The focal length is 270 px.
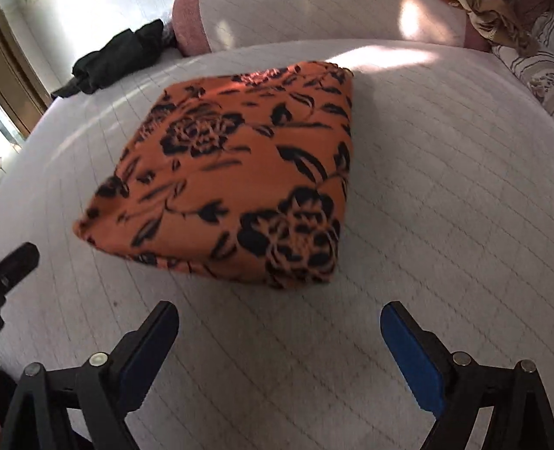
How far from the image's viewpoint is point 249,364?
0.18 m

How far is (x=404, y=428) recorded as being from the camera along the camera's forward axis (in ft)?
0.48

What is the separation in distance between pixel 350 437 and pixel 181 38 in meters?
0.76

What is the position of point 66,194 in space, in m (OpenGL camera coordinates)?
(-0.335, 0.048, -0.324)

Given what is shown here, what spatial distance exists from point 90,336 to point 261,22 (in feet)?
2.11

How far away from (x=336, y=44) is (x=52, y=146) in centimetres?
63.4

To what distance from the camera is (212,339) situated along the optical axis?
197 millimetres

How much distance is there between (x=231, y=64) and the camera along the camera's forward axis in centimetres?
42.4

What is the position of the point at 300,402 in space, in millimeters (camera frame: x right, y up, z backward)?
(18, -134, -168)

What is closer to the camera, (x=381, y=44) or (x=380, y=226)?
(x=380, y=226)

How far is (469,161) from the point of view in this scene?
0.27 meters

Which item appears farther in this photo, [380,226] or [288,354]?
[380,226]

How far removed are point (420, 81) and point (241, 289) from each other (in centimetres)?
41.9

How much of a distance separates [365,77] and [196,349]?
0.43 metres

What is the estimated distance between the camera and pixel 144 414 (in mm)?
166

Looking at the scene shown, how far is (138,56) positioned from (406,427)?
0.73 m

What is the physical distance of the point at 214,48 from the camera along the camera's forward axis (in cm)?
51.4

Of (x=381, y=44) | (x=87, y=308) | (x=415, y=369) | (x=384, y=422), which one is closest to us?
(x=415, y=369)

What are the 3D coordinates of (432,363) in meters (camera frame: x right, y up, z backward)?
(0.049, -0.044, -0.065)

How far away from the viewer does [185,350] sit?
193mm

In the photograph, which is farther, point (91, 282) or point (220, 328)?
point (91, 282)

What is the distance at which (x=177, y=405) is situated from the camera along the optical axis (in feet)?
0.56

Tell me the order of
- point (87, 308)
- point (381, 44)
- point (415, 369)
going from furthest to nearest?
1. point (381, 44)
2. point (87, 308)
3. point (415, 369)
